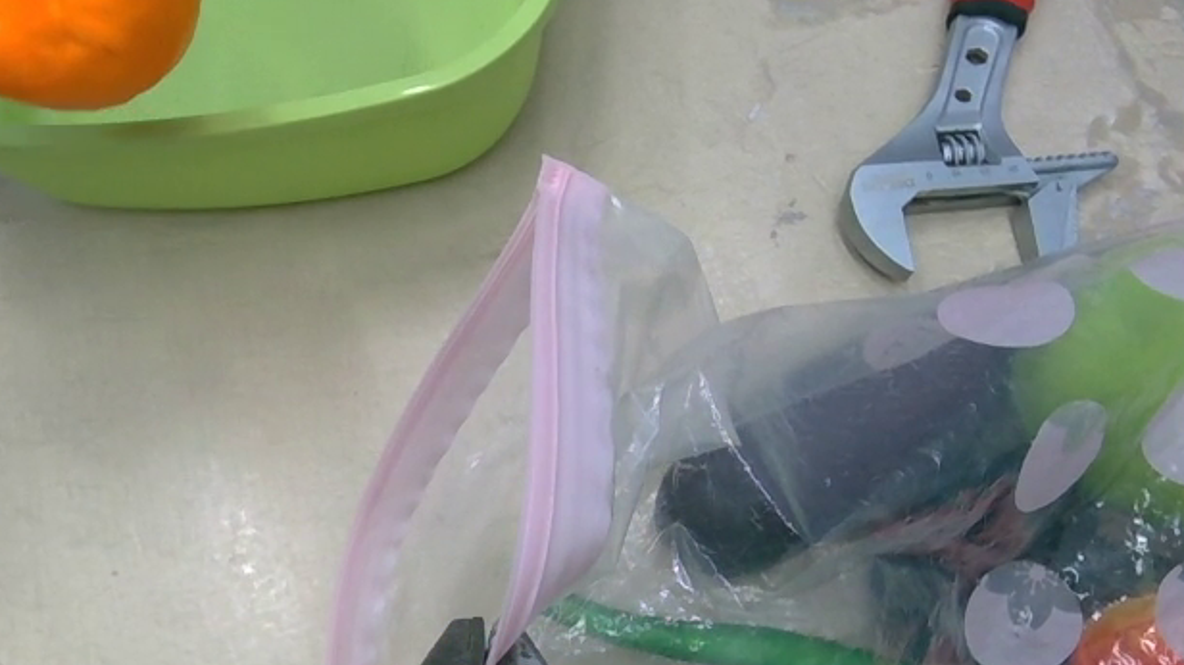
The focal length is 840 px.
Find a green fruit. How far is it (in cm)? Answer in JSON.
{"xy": [1150, 344], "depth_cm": 17.9}
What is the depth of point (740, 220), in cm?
32.9
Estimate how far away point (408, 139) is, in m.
0.302
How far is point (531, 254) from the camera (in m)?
0.157
